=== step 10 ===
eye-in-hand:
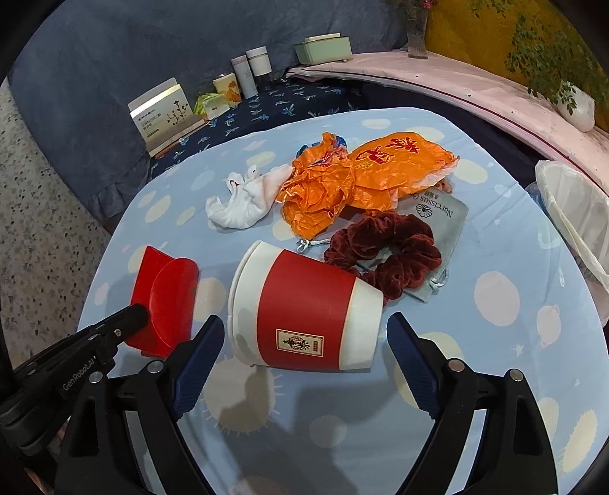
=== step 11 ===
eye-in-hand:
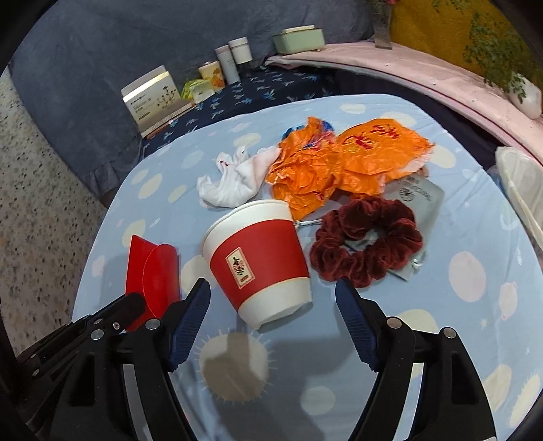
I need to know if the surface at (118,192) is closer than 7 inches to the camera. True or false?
False
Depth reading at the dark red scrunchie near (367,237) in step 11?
6.1 inches
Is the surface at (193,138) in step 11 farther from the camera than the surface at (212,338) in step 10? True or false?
True
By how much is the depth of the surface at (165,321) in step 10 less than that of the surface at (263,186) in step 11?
3.2 inches
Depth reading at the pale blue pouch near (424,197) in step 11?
6.0 inches
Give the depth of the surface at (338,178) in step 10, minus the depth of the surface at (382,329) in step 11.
4.8 inches
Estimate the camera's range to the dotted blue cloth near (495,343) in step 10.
4.8 inches
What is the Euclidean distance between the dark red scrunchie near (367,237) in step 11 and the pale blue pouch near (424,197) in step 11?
2.8 inches
